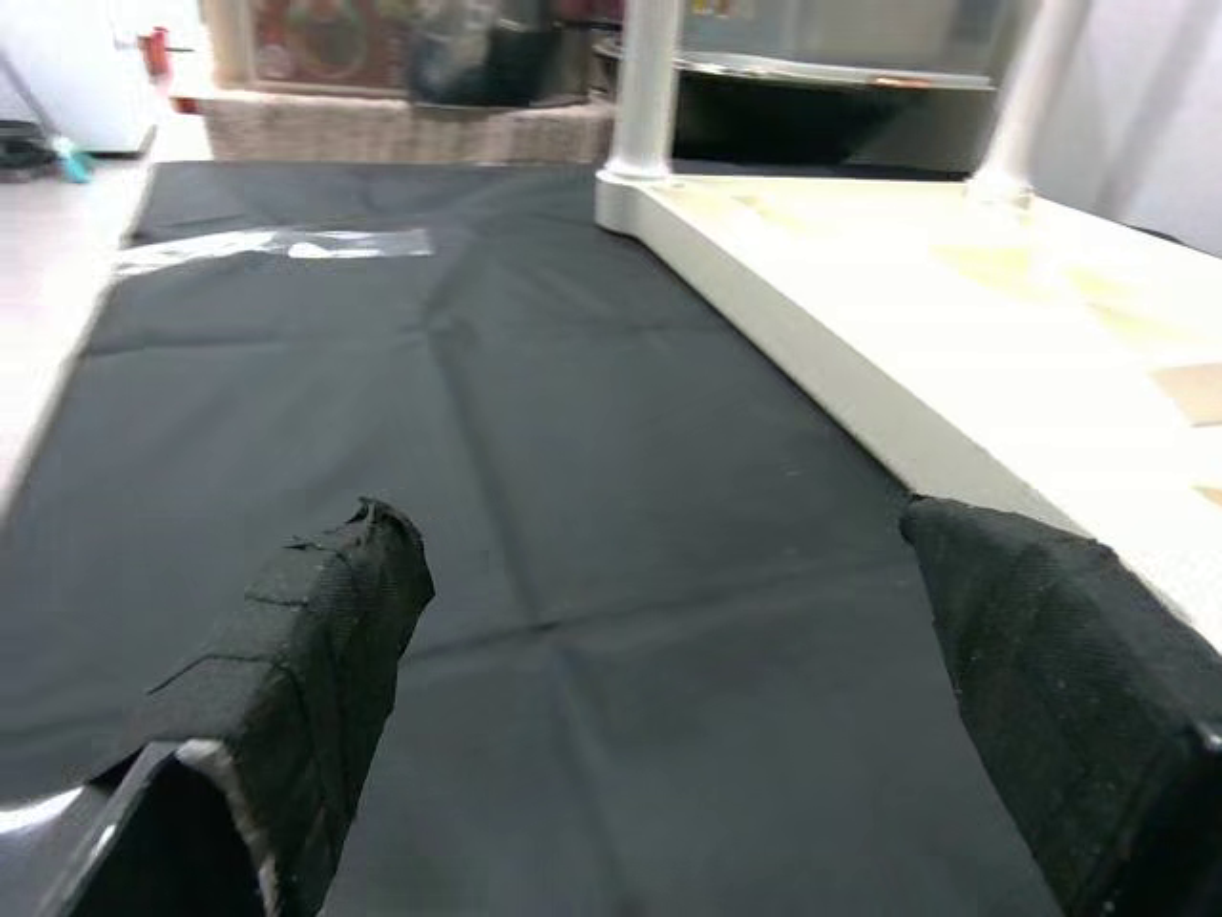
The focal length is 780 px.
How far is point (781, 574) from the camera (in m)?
0.233
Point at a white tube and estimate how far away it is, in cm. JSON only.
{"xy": [646, 100], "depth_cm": 50.6}
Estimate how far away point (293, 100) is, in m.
0.892
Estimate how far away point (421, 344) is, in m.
0.339
